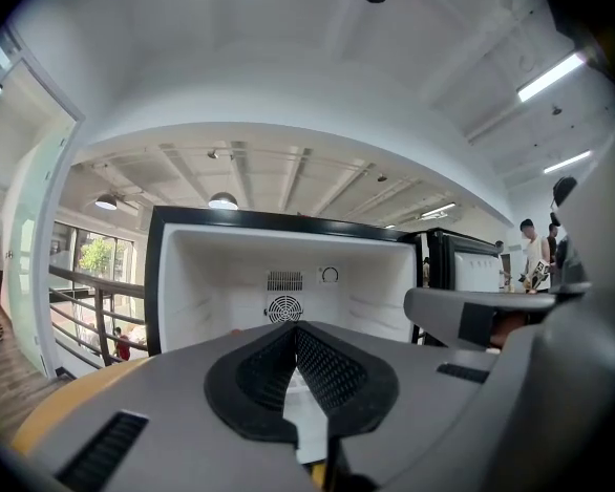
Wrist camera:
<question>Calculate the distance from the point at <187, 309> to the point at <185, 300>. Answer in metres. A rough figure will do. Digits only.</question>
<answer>0.02</answer>
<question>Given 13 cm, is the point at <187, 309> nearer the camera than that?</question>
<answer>No.</answer>
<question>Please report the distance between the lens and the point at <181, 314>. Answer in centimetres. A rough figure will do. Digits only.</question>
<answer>17</answer>
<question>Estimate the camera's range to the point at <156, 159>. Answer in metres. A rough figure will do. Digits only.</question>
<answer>2.27</answer>
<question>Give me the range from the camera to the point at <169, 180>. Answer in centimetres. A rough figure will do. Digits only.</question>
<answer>302</answer>
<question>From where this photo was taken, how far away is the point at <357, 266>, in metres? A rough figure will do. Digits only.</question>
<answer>0.39</answer>
